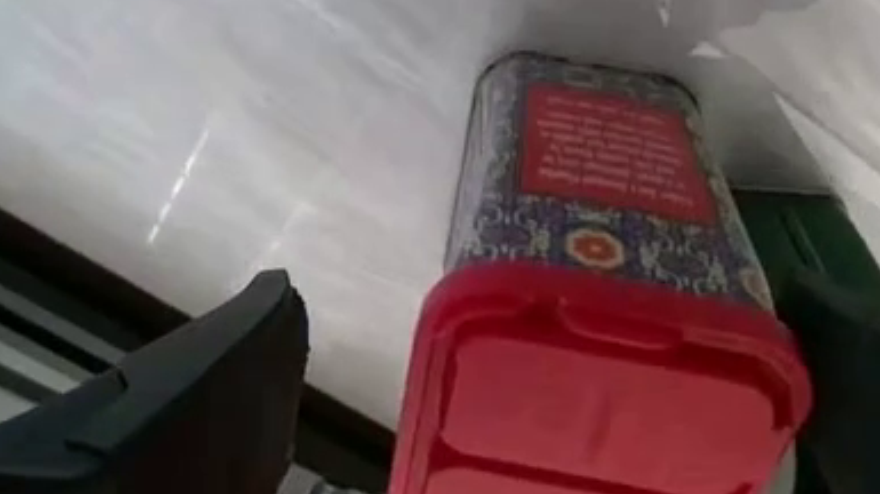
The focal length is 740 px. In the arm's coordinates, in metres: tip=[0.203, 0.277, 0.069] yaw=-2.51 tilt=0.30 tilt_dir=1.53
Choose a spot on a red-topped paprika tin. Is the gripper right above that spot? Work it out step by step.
Red-topped paprika tin: pixel (590, 337)
Where the gripper would land: (538, 311)
Error right in the picture ≈ 0.007 m
Error up in the picture ≈ 0.017 m (measured parallel to the ground, though from here the point appears below the landing spot)
Picture right, in the arm's axes = (cos(yaw), sin(yaw)) = (cos(-2.51), sin(-2.51)) = (-0.807, -0.590)
Picture up, in the arm's axes = (-sin(yaw), cos(yaw)) = (0.590, -0.807)
Move = error right * picture right + error up * picture up = 0.007 * (-0.807, -0.590) + 0.017 * (0.590, -0.807) = (0.004, -0.018) m
Target = tip + move = (0.203, 0.277) + (0.004, -0.018) = (0.207, 0.259) m
Distance to move = sqrt(0.004^2 + (-0.018)^2) = 0.018 m
Lined up (within 0.02 m)? 0.018 < 0.02, so yes
